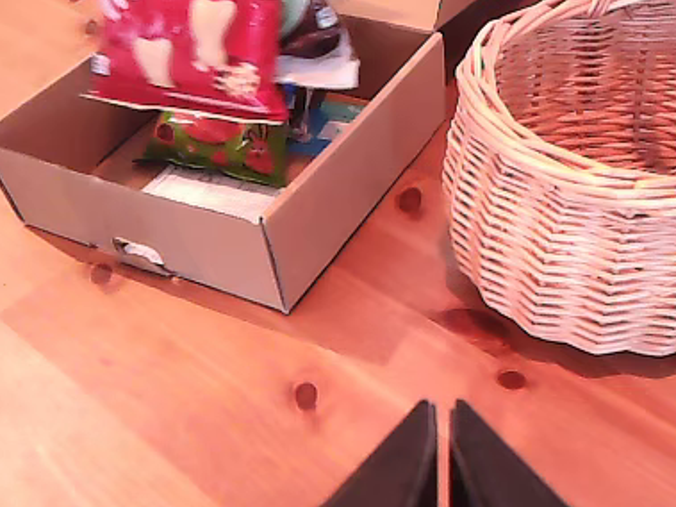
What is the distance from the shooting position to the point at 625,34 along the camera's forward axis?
0.440 metres

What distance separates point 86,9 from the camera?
75.1 cm

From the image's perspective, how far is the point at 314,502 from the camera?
36.1 cm

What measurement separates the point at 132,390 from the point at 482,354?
0.581 ft

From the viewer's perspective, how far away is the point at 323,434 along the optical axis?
0.386 meters

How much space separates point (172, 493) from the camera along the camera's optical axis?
375 millimetres

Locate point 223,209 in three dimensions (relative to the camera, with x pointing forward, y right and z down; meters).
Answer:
(0.513, -0.070, -0.027)

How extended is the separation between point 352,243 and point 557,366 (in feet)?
0.482

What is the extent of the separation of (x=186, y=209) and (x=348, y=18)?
19.9cm

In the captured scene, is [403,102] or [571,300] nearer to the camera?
[571,300]

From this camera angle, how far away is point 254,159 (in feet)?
1.705

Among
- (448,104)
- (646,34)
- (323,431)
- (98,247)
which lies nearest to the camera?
(323,431)

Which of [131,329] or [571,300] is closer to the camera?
[571,300]

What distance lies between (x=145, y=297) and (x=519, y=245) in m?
0.223

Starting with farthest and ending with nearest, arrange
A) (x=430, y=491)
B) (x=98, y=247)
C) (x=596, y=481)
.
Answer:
(x=98, y=247) → (x=596, y=481) → (x=430, y=491)

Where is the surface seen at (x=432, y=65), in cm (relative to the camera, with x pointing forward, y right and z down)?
(51.3, 6.0, -12.0)

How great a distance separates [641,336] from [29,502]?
0.941ft

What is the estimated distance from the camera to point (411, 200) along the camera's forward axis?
0.500 metres

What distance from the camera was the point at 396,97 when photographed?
48.2cm

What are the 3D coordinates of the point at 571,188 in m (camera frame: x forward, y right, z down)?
(0.309, 0.092, -0.026)

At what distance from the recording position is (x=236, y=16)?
441 mm

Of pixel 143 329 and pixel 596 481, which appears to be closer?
pixel 596 481

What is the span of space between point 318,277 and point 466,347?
3.88 inches
